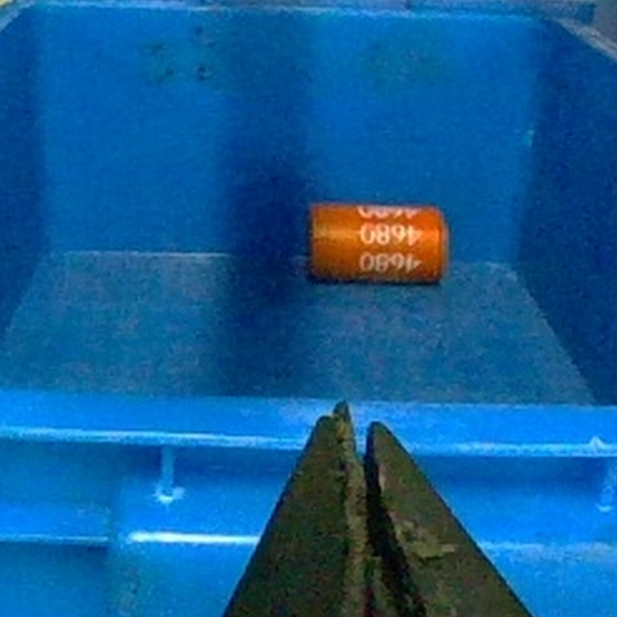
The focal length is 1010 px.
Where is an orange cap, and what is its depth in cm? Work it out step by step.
Location: (379, 244)
Edge pixels: (308, 242), (446, 245)
Apparent span = √((446 − 308)² + (245 − 242)²) = 138 px
Physical span ≈ 7.9 cm
Depth = focal length × physical span ÷ apparent span = 1010 × 7.9 ÷ 138 = 57.8 cm
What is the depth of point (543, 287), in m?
0.57
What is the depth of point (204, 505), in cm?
18.9
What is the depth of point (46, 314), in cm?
56.3
